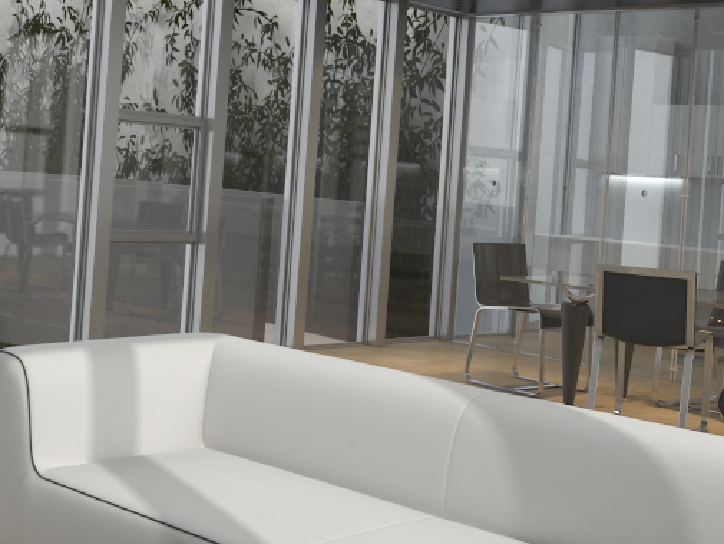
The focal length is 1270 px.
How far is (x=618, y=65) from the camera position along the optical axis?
9.56m

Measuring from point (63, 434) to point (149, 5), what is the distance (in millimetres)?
4719

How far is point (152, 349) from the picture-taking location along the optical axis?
13.9 ft

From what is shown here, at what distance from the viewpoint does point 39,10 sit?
7.41 m

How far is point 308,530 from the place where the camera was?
11.0 ft

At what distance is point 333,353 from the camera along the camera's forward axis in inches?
369

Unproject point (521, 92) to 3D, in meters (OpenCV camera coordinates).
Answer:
(1.26, -1.42, 10.08)

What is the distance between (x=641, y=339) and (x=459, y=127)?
3.83m

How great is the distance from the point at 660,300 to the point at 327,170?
3.25 metres

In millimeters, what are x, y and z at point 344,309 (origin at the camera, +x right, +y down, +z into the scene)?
(-134, 280, 9776)

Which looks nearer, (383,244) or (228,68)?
(228,68)

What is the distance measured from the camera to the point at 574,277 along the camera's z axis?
27.7ft

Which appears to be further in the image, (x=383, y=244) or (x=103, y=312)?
(x=383, y=244)

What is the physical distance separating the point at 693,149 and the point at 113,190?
13.5 ft

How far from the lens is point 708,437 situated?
330cm

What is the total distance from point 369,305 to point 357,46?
6.55 ft

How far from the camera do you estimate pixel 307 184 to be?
916cm

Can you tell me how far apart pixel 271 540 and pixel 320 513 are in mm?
285

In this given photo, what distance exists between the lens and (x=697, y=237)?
30.0ft

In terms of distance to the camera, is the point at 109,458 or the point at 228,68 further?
the point at 228,68

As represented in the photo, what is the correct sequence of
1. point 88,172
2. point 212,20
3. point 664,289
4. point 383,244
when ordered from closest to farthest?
point 664,289
point 88,172
point 212,20
point 383,244

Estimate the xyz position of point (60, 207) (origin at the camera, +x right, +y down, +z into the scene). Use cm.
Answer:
(-184, -39, 770)

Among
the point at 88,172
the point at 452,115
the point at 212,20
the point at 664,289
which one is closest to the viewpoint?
the point at 664,289
